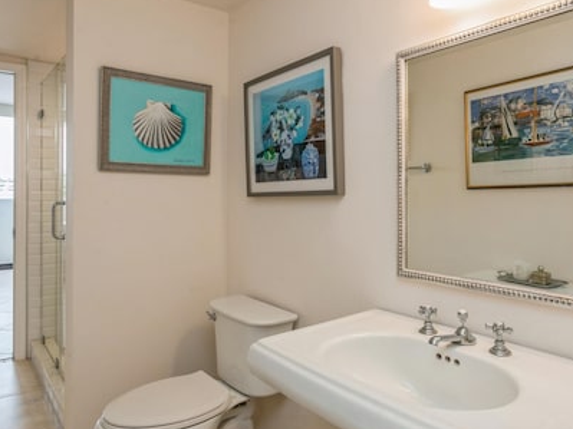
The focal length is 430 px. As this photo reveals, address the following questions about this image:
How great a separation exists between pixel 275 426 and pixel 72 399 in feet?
2.95

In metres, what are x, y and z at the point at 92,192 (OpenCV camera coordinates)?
(-0.86, -0.10, 1.90)

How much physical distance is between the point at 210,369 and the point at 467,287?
151 centimetres

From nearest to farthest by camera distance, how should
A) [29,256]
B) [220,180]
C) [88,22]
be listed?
[88,22] → [220,180] → [29,256]

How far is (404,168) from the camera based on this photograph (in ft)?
4.62

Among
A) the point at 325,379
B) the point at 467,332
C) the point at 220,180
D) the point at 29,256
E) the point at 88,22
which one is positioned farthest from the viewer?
the point at 29,256

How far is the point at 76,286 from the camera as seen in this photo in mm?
1866

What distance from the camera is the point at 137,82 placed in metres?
1.97

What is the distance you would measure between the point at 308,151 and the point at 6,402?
2.34 meters

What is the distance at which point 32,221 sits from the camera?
10.1ft

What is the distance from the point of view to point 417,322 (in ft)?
4.46

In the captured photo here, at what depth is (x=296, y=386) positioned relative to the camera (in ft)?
3.34

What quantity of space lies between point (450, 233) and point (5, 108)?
670 centimetres

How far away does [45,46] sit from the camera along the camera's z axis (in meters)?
2.80

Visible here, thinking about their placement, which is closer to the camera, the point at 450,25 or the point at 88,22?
the point at 450,25

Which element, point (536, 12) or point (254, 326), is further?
point (254, 326)

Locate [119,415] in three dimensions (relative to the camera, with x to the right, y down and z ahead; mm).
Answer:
(-592, 713, 1548)

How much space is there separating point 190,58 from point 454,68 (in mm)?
1367

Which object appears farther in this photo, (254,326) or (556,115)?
(254,326)

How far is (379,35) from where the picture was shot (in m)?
1.49

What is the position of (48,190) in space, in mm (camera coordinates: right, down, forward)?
(-1723, -179, 3103)

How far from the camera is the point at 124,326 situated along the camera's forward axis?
6.58 feet

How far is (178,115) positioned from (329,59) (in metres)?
0.86
